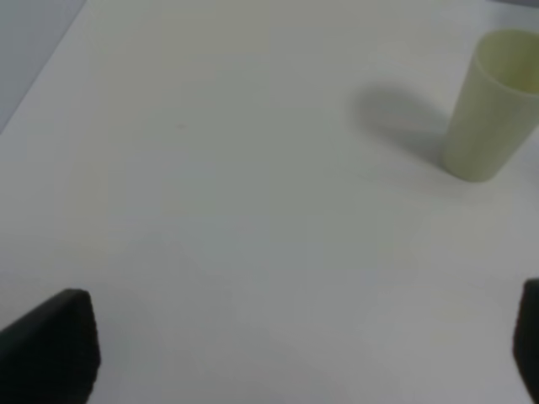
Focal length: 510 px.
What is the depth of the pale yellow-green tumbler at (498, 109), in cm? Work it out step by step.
Actual size ≈ 12.9 cm
Opposite edges: (473, 182), (526, 30)
Apparent size = √((526 - 473)² + (182 - 30)²) = 161 px
Distance = focal length · actual size / apparent size = 510 · 12.9 / 161 = 40.9 cm
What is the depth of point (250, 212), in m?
0.427
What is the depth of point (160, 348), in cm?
34.8
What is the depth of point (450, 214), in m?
0.433
